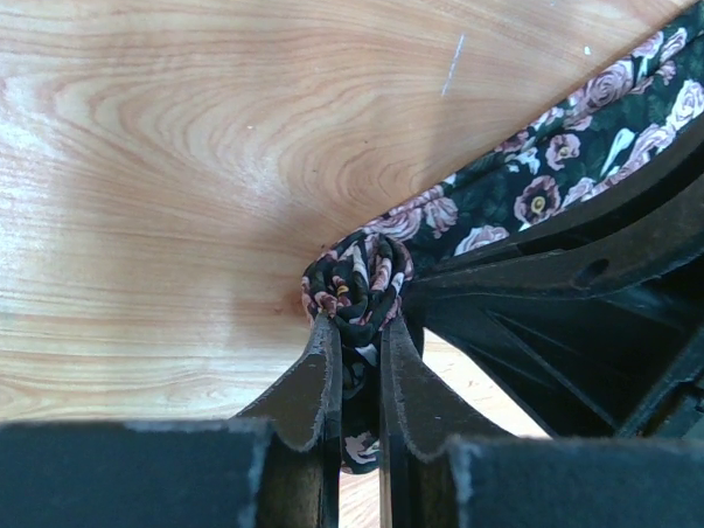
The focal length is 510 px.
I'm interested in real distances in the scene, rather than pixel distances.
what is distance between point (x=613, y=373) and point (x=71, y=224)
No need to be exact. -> It's about 6 inches.
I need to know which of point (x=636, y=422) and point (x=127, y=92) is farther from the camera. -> Point (x=127, y=92), I'd say.
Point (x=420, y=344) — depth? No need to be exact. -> Roughly 7 inches.
